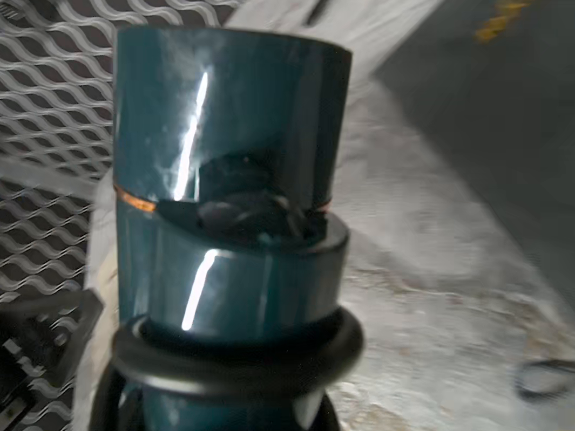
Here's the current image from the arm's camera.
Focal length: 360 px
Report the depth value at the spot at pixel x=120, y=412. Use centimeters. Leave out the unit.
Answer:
7.1
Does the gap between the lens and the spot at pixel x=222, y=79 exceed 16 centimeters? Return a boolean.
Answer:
False
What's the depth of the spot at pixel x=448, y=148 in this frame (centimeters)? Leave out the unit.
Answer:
28.1
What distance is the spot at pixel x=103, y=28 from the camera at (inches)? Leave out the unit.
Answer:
22.3
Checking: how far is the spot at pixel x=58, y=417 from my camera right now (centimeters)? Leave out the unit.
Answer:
69.0
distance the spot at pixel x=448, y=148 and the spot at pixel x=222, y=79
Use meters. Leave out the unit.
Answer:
0.243
